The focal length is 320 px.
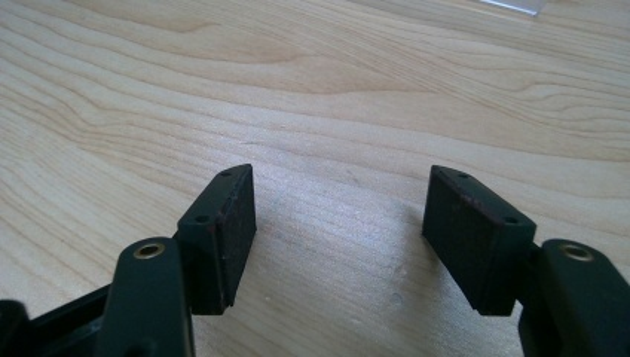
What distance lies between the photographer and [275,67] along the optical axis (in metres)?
0.14

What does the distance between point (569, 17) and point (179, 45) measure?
19.5 centimetres

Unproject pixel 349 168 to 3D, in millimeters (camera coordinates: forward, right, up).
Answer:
(118, 13, 3)

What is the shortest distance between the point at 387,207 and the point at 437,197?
0.090 feet

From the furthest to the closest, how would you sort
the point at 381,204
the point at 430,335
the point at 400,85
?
the point at 400,85 > the point at 381,204 > the point at 430,335

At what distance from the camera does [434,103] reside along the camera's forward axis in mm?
134

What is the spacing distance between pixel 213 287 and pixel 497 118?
123 mm

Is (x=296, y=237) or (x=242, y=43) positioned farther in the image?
(x=242, y=43)

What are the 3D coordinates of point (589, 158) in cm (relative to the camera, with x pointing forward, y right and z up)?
(12.1, 10.4, 0.7)

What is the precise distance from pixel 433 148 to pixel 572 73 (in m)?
0.08

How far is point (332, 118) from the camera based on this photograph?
13.0 cm

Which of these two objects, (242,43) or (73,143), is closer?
(73,143)

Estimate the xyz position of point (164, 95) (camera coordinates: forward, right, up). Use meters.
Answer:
(0.136, -0.063, 0.035)

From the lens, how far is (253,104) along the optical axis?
13.3cm

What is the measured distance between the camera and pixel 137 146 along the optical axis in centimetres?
12.3

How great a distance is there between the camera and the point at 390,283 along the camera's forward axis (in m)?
0.10

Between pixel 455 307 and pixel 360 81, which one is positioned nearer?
pixel 455 307

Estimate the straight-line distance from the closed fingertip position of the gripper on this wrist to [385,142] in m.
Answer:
0.03

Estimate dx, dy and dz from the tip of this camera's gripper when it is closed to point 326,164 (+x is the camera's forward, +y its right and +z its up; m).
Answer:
(0.007, -0.005, 0.012)

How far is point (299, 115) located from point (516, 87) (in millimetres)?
95

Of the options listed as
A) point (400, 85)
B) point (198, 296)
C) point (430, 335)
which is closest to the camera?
point (198, 296)

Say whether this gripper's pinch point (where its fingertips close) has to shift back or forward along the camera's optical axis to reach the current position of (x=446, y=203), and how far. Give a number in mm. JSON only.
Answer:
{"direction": "back", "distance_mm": 31}

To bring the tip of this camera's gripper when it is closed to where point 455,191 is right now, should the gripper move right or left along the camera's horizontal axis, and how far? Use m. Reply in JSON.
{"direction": "right", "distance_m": 0.025}

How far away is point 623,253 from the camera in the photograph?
4.06 inches

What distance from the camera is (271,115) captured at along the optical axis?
0.13m

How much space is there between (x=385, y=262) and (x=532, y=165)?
2.70 inches

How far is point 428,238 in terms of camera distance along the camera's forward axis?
0.10 meters
